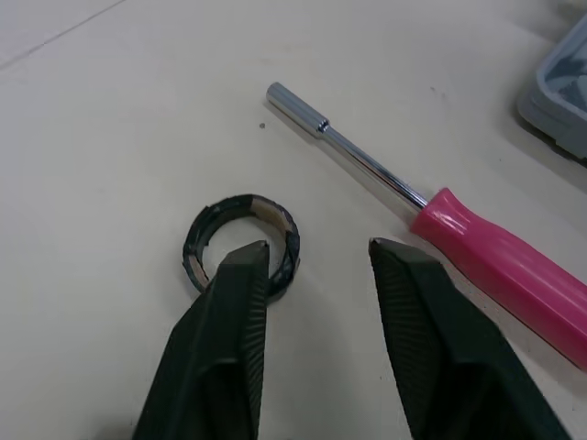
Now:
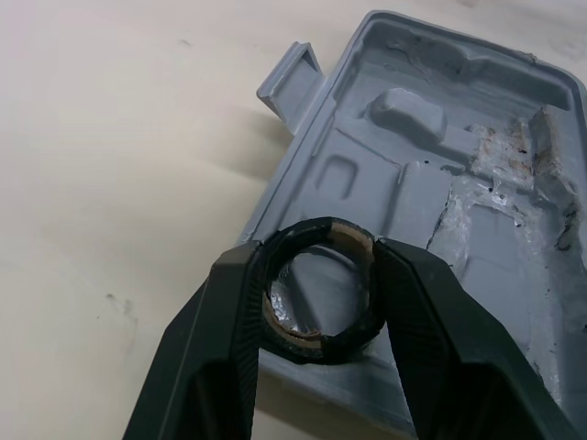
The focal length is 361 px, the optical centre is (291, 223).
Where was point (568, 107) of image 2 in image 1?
out of view
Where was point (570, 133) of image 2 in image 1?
out of view
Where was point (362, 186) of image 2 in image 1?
out of view
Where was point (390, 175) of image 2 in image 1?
out of view
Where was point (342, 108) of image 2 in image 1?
out of view
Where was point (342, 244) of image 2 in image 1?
moved
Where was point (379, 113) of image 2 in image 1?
out of view
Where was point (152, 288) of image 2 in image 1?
[469, 102]
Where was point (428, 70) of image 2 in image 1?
out of view
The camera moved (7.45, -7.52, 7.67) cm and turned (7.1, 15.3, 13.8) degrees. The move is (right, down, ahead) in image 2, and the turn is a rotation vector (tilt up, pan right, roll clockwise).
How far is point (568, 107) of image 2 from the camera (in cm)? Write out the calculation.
Match in image 1: out of view, so can't triangulate
Depth by eye ≈ 18.2 cm
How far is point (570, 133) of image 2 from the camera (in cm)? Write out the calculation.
Match in image 1: out of view, so can't triangulate
Depth by eye ≈ 16.8 cm
